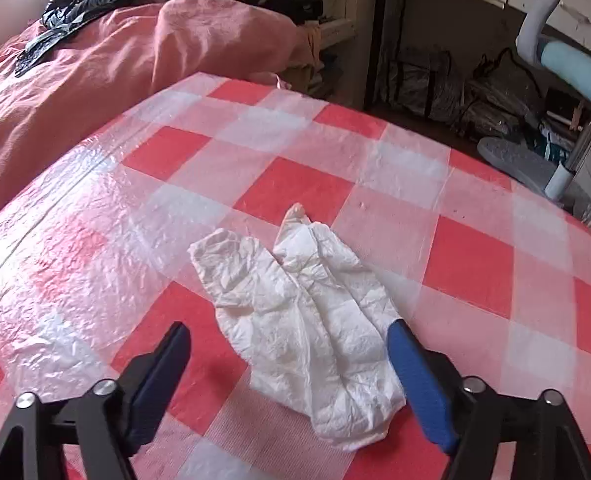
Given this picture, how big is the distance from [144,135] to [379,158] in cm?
19.2

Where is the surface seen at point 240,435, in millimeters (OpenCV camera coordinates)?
(-21, 77, 100)

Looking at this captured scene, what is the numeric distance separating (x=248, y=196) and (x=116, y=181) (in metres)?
0.103

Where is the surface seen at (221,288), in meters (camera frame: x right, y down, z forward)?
(-0.033, 0.022, 0.133)

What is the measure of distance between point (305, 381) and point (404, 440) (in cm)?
4.9

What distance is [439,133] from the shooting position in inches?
41.27

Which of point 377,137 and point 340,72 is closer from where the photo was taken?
point 377,137

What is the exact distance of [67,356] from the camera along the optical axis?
112 mm

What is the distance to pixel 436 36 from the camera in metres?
1.026

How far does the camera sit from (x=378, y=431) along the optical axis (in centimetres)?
9.6

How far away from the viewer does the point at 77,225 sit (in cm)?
16.5

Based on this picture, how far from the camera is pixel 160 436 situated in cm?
9.6

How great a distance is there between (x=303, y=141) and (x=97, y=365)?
0.194 metres

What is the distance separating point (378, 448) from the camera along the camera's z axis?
9.6 cm

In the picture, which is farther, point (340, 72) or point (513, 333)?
point (340, 72)

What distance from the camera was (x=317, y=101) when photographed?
254 millimetres

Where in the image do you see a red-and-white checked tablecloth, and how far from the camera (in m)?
[298,183], 0.187 m

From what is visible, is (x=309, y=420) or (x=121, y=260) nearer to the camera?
(x=309, y=420)

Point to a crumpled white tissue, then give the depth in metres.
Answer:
(308, 316), 0.124 metres
